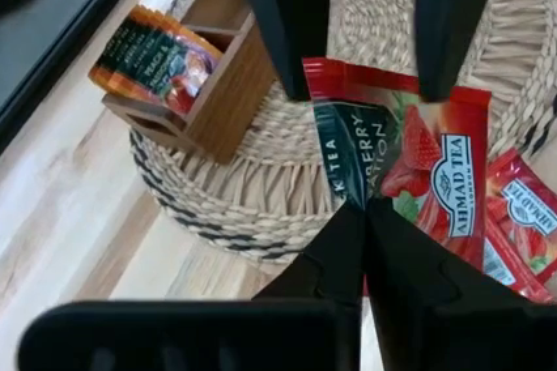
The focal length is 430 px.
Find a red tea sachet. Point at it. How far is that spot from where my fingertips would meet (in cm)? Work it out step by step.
Where the fingertips would meet: pixel (366, 221), depth ≈ 11.0 cm
Red tea sachet: pixel (547, 229), depth ≈ 21.3 cm
Forward = object depth − fingertip depth = 21.3 − 11.0 = 10.3 cm
Right of the fingertips ≈ 10.2 cm
Down from the fingertips ≈ 2.2 cm
Total distance = √(forward² + right² + down²) = √(10.3² + 10.2² + 2.2²) = 14.7 cm
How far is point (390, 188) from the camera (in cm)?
11.3
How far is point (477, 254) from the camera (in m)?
0.13
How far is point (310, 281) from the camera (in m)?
0.07
